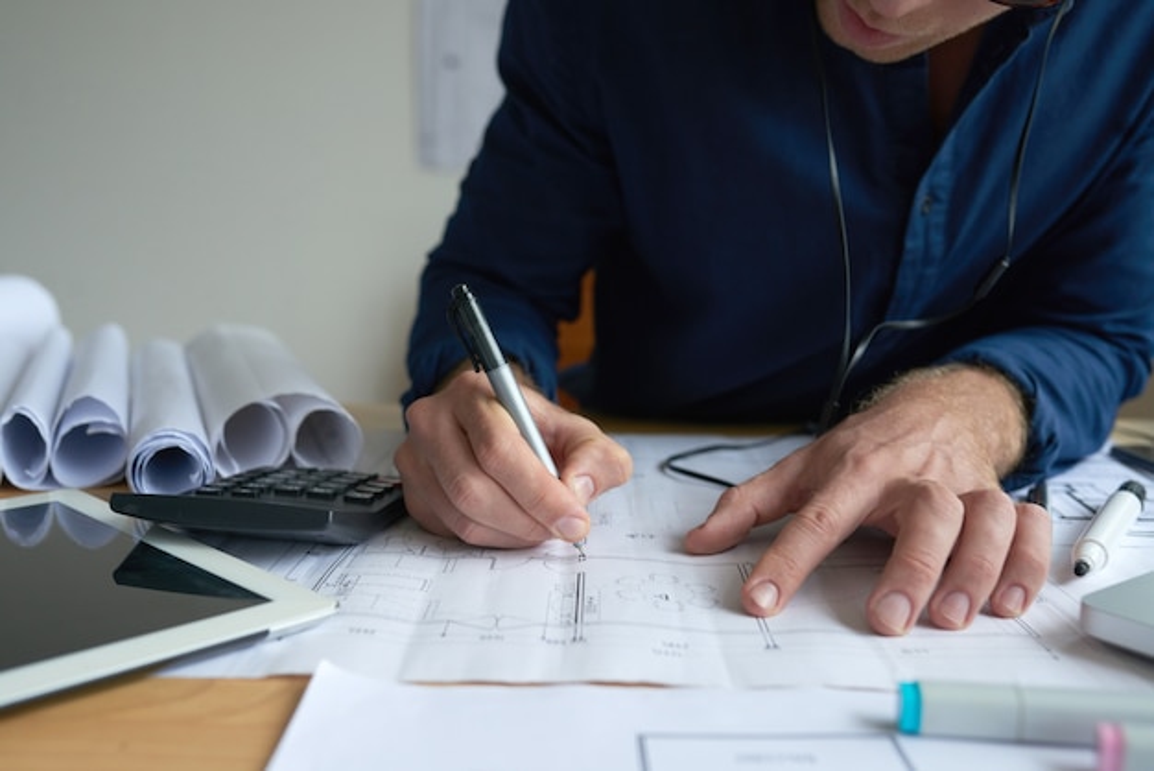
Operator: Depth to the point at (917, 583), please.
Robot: about 60.7 cm
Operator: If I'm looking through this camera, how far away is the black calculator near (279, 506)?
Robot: about 65.2 cm
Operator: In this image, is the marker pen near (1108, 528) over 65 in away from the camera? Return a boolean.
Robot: false
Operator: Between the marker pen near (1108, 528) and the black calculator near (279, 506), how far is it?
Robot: about 40.7 cm
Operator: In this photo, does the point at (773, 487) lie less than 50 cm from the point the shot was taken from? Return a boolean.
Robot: false
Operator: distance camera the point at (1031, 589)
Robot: about 61.8 cm
